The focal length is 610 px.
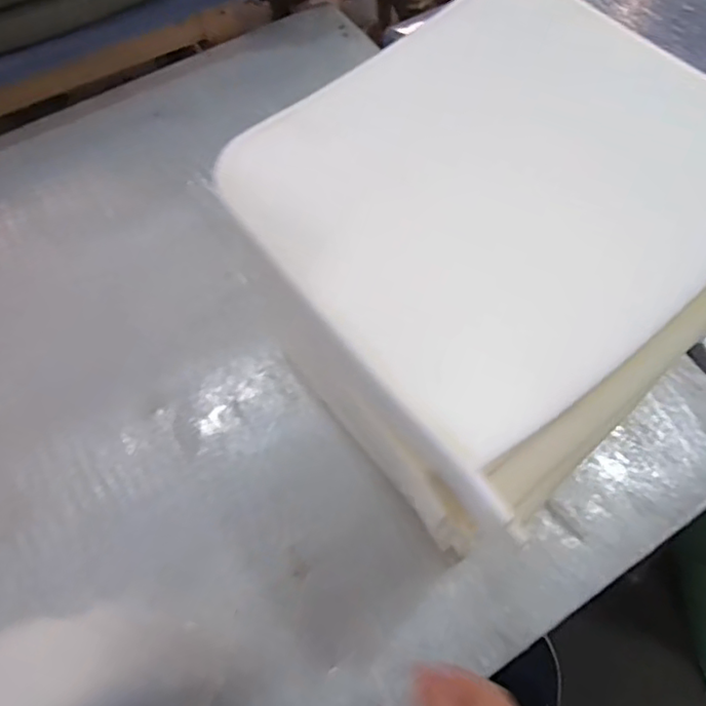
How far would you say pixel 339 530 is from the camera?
0.815 metres

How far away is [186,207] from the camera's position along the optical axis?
1.030 metres

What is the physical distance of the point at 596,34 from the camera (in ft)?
2.032

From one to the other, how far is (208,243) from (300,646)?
1.942ft

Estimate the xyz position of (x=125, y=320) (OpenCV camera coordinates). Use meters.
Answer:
(-0.355, -0.057, 0.955)

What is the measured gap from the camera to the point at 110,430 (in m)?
0.881

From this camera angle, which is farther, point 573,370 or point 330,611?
point 330,611

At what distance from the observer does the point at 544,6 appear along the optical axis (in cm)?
63.0

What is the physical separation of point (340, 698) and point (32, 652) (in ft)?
1.361

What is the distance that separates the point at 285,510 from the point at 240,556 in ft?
0.249

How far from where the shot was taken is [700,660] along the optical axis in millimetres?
1256

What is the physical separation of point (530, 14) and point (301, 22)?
0.723 metres

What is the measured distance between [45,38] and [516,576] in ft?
3.933

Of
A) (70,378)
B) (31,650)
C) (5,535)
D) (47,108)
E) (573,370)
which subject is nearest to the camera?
(31,650)

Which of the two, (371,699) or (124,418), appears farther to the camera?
(124,418)

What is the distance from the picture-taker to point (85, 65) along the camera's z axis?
1.155 m

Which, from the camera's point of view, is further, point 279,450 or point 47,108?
point 47,108

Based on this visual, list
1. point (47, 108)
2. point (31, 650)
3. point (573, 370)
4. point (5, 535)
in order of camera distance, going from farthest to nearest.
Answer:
point (47, 108) → point (5, 535) → point (573, 370) → point (31, 650)

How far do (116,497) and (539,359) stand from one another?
603 millimetres

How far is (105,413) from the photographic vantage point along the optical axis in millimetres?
894

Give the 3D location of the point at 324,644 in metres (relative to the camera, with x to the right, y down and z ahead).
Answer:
(-0.033, 0.335, 0.773)

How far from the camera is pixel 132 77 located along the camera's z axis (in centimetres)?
121.5

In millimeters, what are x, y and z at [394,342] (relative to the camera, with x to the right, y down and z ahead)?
(37, -13, 548)
